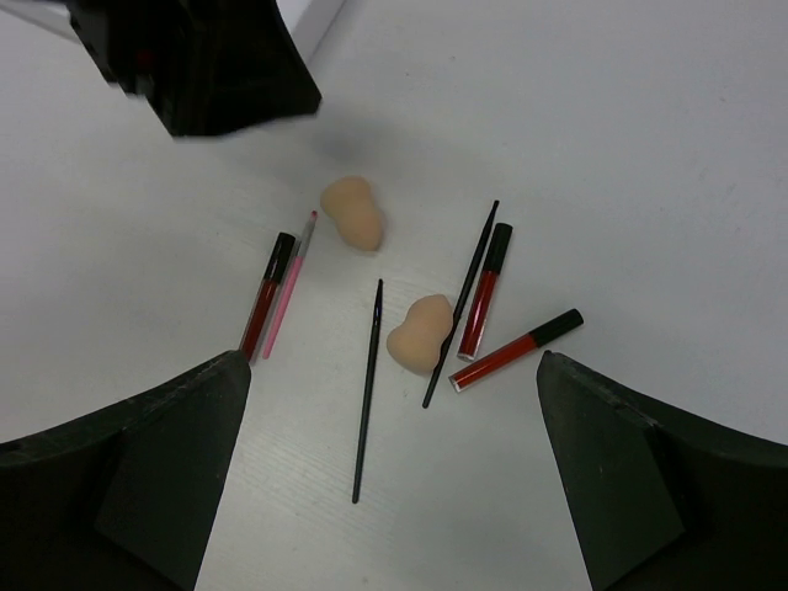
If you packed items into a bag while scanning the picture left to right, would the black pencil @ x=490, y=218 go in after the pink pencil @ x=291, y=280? yes
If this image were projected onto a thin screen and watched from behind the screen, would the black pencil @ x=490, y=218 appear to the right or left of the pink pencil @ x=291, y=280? left
